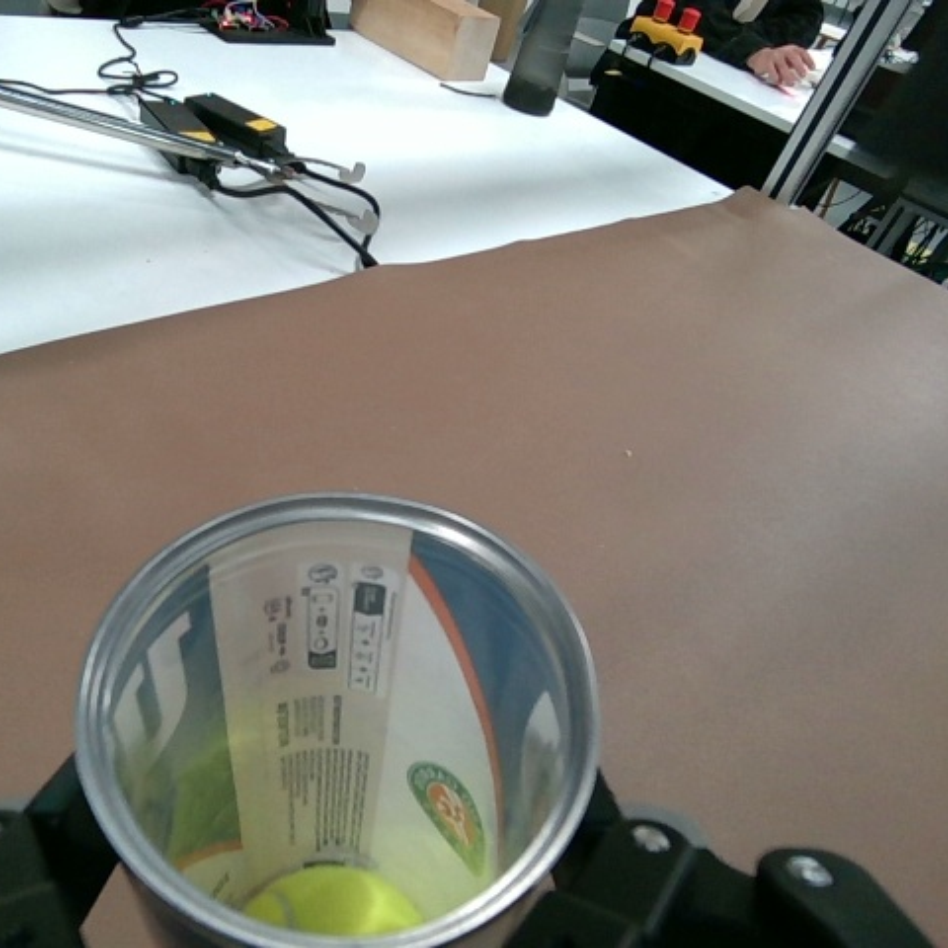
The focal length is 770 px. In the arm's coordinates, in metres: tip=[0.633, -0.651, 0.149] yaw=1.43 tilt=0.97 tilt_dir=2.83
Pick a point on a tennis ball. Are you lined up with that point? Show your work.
Tennis ball: pixel (318, 899)
Going straight down, the gripper lands at: (332, 795)
Gap right in the image ≈ 0.001 m
Gap up in the image ≈ -0.014 m
Image right, in the arm's axes = (cos(yaw), sin(yaw)) = (cos(1.43), sin(1.43)) = (0.140, 0.990)
Image up, in the arm's axes = (-sin(yaw), cos(yaw)) = (-0.990, 0.140)
Move = gap right × image right + gap up × image up = 0.001 × (0.140, 0.990) + (-0.014) × (-0.990, 0.140) = (0.014, -0.001) m
Target = tip + move = (0.633, -0.651) + (0.014, -0.001) = (0.647, -0.652) m
Distance to move = √(0.014² + (-0.001)²) = 0.014 m
Lined up (within 0.02 m)? 0.014 < 0.02, so yes
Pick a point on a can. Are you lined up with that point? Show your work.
Can: pixel (336, 680)
Going straight down, the gripper lands at: (332, 795)
Gap right in the image ≈ -0.006 m
Gap up in the image ≈ 0.010 m
Image right, in the arm's axes = (cos(yaw), sin(yaw)) = (cos(1.43), sin(1.43)) = (0.140, 0.990)
Image up, in the arm's axes = (-sin(yaw), cos(yaw)) = (-0.990, 0.140)
Move = gap right × image right + gap up × image up = -0.006 × (0.140, 0.990) + 0.010 × (-0.990, 0.140) = (-0.011, -0.005) m
Target = tip + move = (0.633, -0.651) + (-0.011, -0.005) = (0.622, -0.656) m
Distance to move = √((-0.011)² + (-0.005)²) = 0.012 m
Lined up (within 0.02 m)? 0.012 < 0.02, so yes
